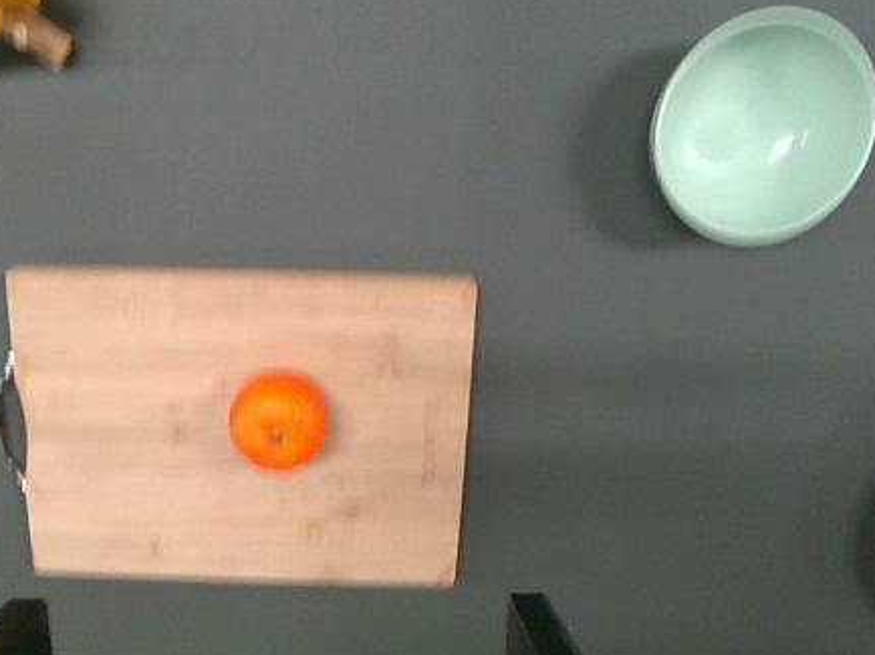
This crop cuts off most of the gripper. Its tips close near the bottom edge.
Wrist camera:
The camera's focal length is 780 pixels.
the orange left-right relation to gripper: Left.
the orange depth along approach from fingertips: 35 cm.
